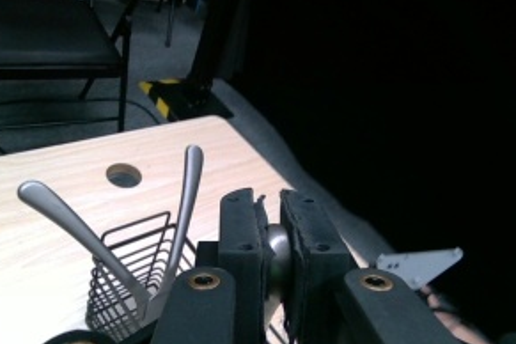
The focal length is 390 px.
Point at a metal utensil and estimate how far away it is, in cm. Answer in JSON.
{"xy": [36, 194], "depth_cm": 25.9}
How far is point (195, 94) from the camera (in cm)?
180.2
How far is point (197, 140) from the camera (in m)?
0.652
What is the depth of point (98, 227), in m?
0.471
